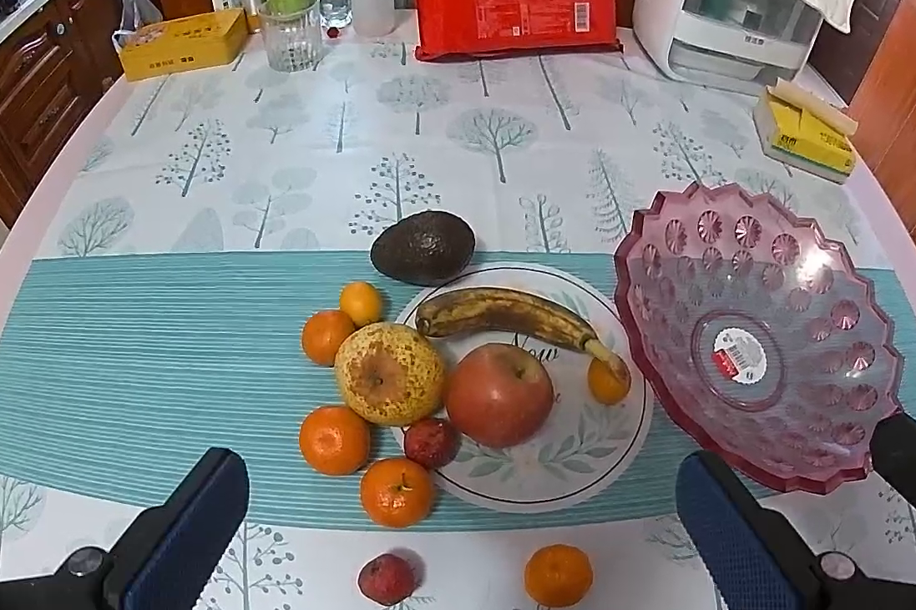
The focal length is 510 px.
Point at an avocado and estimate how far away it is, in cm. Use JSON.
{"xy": [422, 246], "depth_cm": 38.0}
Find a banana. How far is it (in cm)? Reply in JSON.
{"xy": [518, 317], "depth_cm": 36.7}
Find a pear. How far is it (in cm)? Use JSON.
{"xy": [387, 374], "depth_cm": 31.3}
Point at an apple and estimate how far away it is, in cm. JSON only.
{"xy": [498, 396], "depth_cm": 31.0}
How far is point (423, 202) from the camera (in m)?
0.466
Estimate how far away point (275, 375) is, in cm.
36.2
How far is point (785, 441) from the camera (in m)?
0.322
